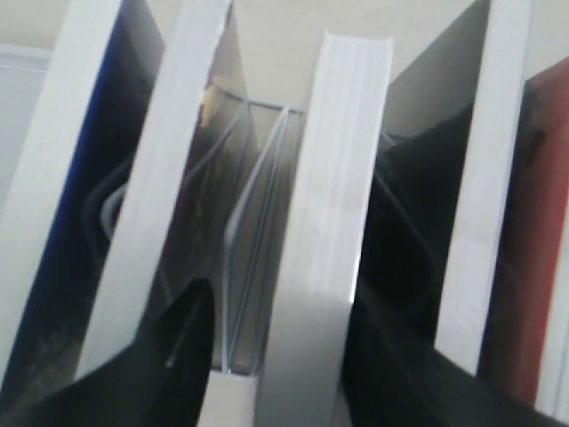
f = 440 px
Q: distance from camera to the point at x=131, y=310? (in inches) Format: JSON
A: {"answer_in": 3}
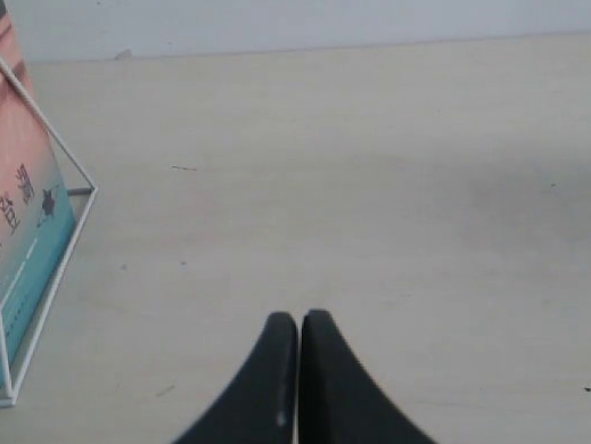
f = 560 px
Q: distance from camera to the point at x=565, y=181? (in inches) Format: JSON
A: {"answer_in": 17}
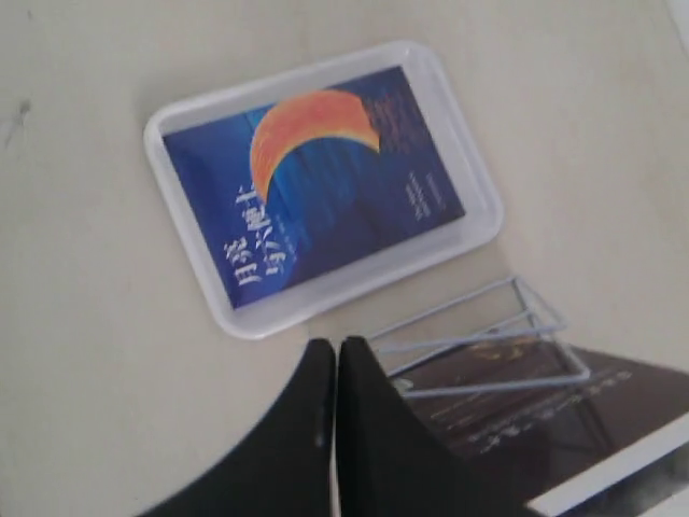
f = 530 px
Q: distance from camera to the point at x=410, y=91? (in inches) Format: JSON
A: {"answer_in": 18}
